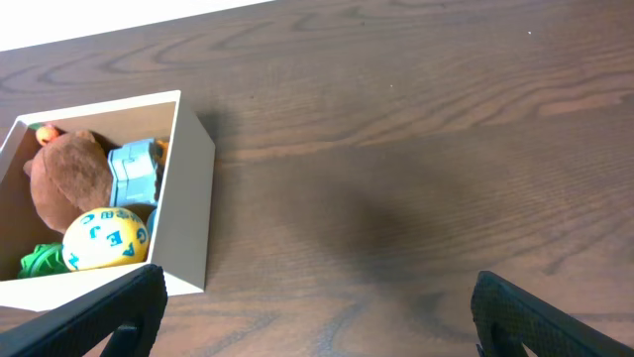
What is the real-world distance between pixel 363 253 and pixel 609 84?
378mm

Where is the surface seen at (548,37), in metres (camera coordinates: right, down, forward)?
(0.331, -0.198, 0.450)

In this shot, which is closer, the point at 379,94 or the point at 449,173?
the point at 449,173

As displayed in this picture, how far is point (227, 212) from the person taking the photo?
1.223 ft

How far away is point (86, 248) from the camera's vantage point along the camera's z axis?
0.252m

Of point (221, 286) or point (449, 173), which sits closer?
point (221, 286)

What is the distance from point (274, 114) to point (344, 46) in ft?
0.526

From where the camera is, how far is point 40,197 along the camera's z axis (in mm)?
302

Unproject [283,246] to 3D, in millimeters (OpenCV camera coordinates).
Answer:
(-32, 74, 344)

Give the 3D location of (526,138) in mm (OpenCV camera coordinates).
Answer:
(249, -45, 374)

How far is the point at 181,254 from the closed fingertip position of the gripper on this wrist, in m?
0.232

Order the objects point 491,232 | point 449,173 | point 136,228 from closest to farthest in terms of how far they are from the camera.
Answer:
point 136,228 → point 491,232 → point 449,173

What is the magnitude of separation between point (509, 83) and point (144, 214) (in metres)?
0.464

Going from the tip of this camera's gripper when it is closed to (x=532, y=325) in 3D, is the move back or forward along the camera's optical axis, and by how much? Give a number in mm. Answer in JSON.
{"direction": "back", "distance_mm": 27}

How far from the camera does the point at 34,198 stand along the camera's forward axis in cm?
30.7

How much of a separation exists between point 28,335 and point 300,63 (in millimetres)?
466

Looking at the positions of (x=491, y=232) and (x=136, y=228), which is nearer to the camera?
(x=136, y=228)

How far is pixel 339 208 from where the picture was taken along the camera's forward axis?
35.8 cm

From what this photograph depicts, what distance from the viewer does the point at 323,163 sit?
39.1 cm

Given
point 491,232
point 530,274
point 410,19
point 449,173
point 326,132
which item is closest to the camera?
point 530,274

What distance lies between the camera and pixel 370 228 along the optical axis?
1.124ft

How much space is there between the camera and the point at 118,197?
0.317 meters

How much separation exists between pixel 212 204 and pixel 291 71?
228 mm

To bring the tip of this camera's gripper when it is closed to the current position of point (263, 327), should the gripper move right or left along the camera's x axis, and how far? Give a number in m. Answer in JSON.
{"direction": "left", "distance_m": 0.049}

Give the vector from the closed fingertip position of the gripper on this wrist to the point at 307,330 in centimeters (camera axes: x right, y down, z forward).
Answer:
(-0.6, 10.9, 20.5)

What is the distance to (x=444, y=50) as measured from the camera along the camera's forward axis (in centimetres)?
46.1

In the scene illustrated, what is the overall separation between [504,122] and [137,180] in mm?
421
